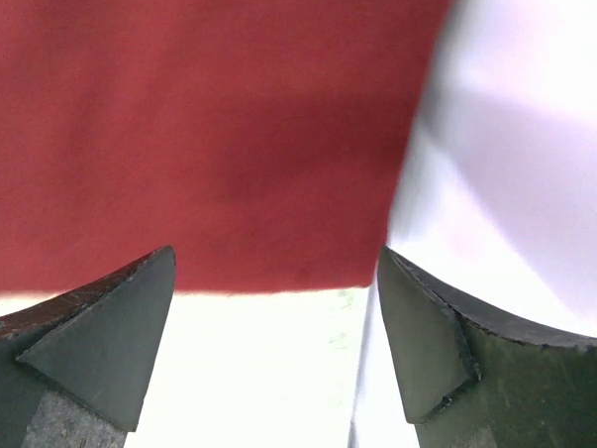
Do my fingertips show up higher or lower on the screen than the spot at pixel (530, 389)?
Higher

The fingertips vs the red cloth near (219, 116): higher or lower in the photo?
Lower

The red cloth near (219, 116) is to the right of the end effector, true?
No

